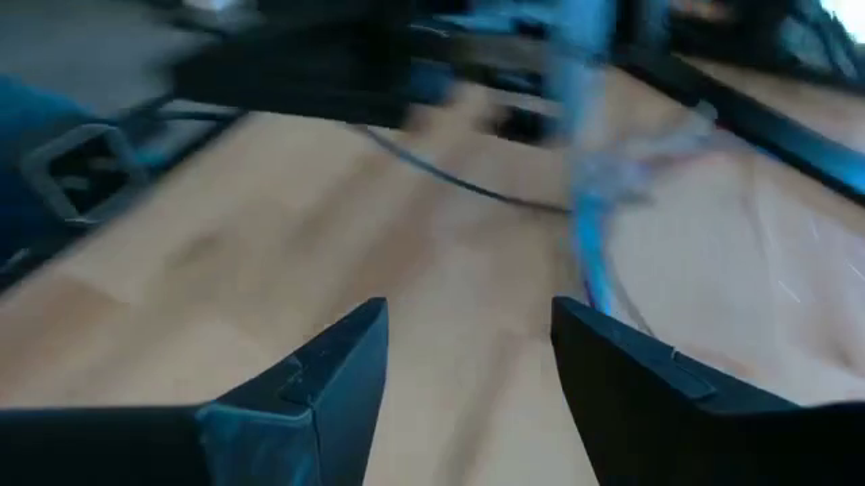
For a straight-on approach to the black strip at x=818, y=155, what lateral and vertical repositioning does the gripper need first? [centimeters]
right: 29.5 centimeters / up: 0.1 centimeters

How far ahead of the fingertips is the black strip at x=818, y=155, measured along the gripper's pointing direction? [centimeters]
around 25.2 centimeters

